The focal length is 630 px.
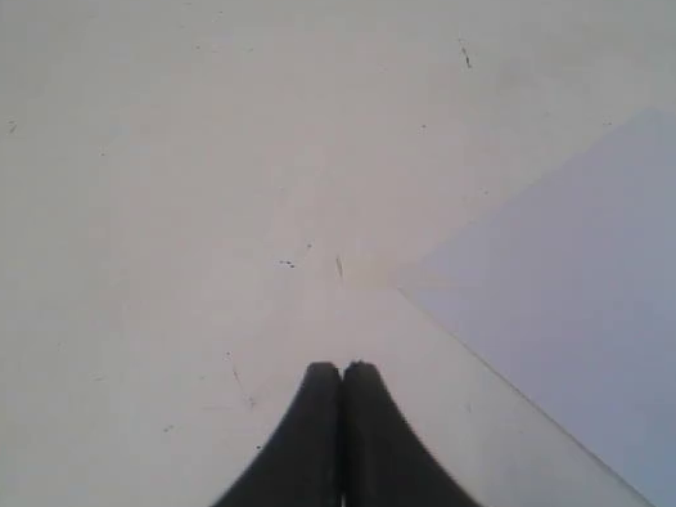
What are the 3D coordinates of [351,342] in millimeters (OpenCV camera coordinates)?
(6, 40, 283)

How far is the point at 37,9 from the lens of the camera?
1.976ft

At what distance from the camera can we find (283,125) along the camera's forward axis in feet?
1.366

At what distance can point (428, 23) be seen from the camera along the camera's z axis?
1.652 feet

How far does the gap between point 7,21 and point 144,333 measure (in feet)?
1.451

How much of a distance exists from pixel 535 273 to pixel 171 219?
0.649ft

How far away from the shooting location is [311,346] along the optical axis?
0.284m

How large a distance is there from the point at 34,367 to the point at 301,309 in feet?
0.405

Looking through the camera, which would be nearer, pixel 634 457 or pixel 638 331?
pixel 634 457

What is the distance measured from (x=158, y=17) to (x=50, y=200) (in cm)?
25.4

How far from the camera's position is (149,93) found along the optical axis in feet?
1.526

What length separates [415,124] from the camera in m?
0.404

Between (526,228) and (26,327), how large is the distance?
0.253 m

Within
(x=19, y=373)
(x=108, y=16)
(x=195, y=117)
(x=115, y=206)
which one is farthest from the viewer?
(x=108, y=16)

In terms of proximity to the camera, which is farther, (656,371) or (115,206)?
(115,206)

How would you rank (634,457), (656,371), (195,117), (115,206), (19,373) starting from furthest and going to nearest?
(195,117) > (115,206) > (19,373) > (656,371) > (634,457)

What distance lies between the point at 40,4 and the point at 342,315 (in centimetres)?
50.5

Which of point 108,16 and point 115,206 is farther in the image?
point 108,16

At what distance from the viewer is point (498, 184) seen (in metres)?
0.355

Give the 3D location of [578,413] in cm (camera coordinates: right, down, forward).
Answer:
(9.4, 6.2, 25.0)

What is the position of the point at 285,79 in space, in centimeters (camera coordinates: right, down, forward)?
(-3.8, -12.8, 46.1)

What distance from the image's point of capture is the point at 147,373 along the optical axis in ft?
0.922

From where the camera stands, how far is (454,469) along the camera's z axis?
0.239 meters
